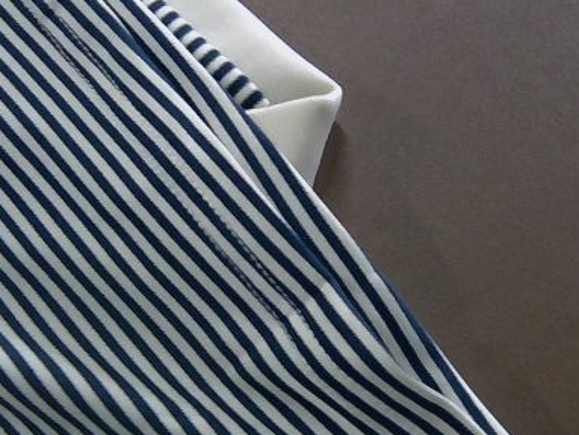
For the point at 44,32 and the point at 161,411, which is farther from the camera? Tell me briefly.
The point at 44,32.
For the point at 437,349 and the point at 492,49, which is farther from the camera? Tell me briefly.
The point at 492,49.
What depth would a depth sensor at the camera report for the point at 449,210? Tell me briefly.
About 22.1 cm from the camera.
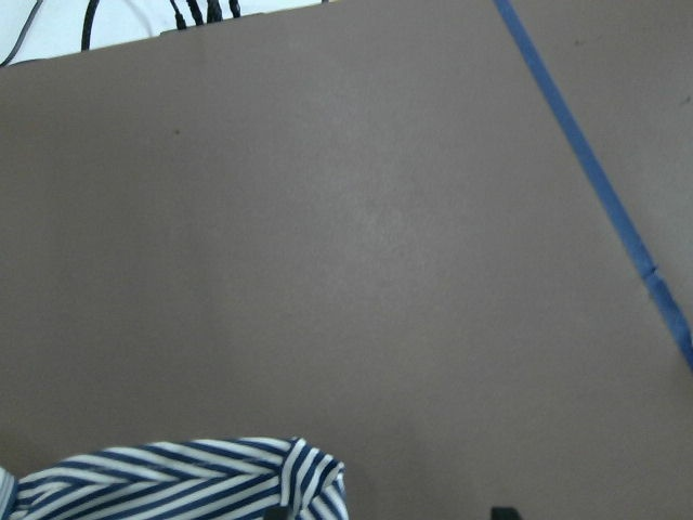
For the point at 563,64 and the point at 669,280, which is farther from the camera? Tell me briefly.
The point at 563,64.
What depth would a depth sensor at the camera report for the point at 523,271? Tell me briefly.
About 24.8 cm from the camera.
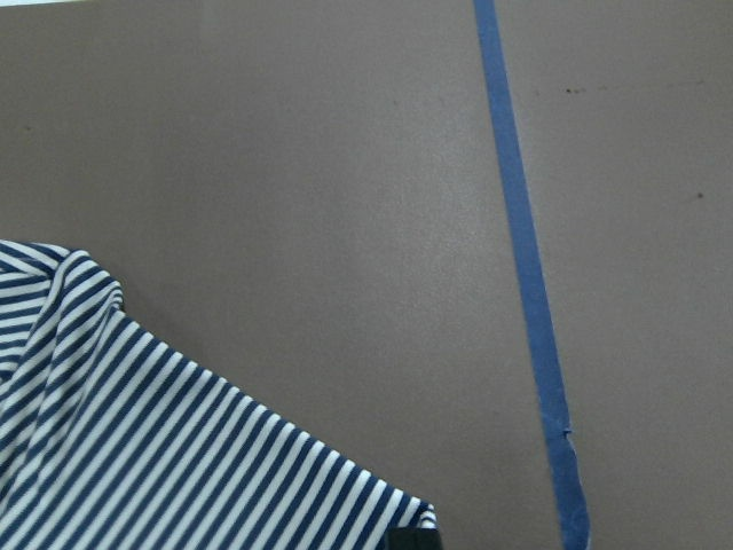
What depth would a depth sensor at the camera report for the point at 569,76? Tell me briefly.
About 24.6 cm from the camera.
